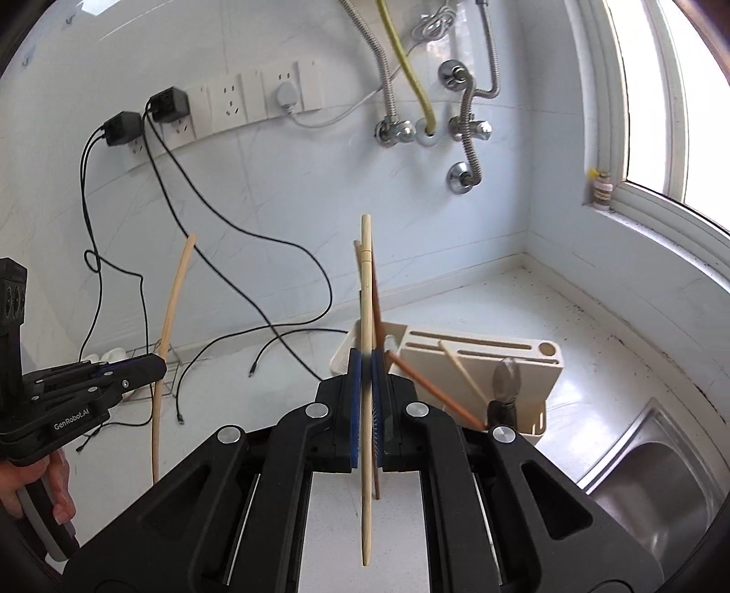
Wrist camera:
1. What's the range from the camera to the spot at (408, 310)? Tell me briefly.
About 57.3 centimeters from the camera.
2. Depth estimate for the spot at (489, 303), please. Tell me briefly.
Roughly 55.2 centimeters.
3. Compare the depth of the spot at (161, 210) and the spot at (375, 526); which is closer to the camera? Answer in a sentence.
Pretty sure it's the spot at (375, 526).
4. how far away is the spot at (365, 369) from the camera in this shot
Answer in a sentence.
The depth is 11.8 centimeters.
5. What is the Euclidean distance between the spot at (489, 303) and the spot at (161, 210)? Tell me briefly.
Straight line: 65.3 centimeters.
